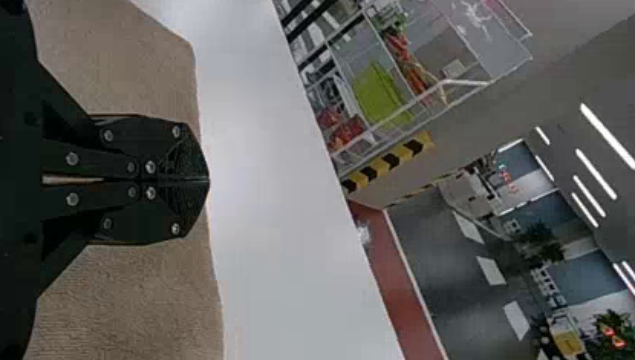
Which of these two is further from the camera: the surface at [343, 74], the surface at [103, 282]? -> The more distant is the surface at [343, 74].
Which of these two is further from the camera: the surface at [490, 118], the surface at [113, 81]? -> The more distant is the surface at [490, 118].
Which of these two is further from the camera: the surface at [94, 340], the surface at [130, 83]? -> The more distant is the surface at [130, 83].
Say the depth of the surface at [511, 129]. -> Approximately 2.492 meters.
Next, the distance between the surface at [343, 74] and the surface at [511, 129]. -> It's about 1.475 meters.
